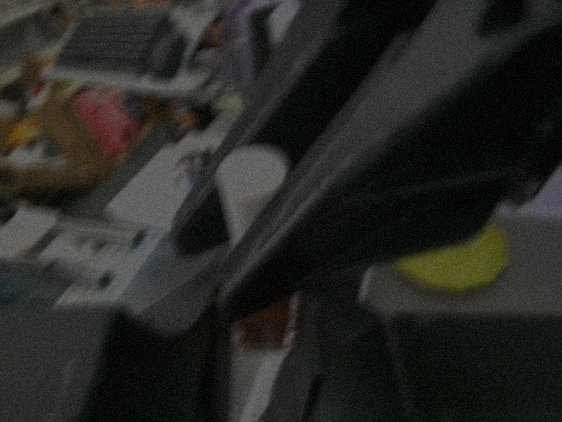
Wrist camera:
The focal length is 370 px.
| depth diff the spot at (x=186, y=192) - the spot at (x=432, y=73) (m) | 0.801 |
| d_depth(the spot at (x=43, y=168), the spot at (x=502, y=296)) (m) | 1.948 |
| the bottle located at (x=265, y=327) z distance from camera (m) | 0.108 |
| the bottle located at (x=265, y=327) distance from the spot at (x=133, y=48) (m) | 0.712 |
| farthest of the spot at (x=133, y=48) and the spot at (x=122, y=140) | spot at (x=122, y=140) |
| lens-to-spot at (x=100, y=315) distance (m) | 0.034 |
